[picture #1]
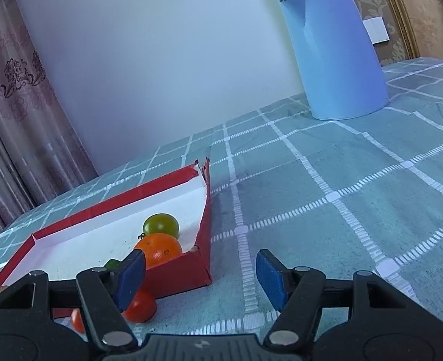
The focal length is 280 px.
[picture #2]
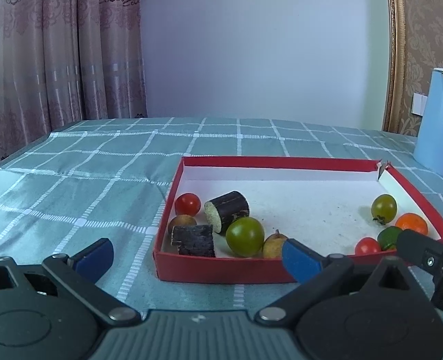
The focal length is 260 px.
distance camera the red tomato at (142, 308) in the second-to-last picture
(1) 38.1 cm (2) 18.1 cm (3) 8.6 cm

2

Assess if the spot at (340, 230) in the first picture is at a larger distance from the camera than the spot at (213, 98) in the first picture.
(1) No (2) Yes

1

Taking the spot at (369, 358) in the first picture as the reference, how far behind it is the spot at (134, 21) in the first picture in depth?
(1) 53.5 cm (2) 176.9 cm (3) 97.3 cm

3

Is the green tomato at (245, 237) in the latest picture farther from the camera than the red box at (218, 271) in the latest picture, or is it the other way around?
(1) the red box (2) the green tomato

2

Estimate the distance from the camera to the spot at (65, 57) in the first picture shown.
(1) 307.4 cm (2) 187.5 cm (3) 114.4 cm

3

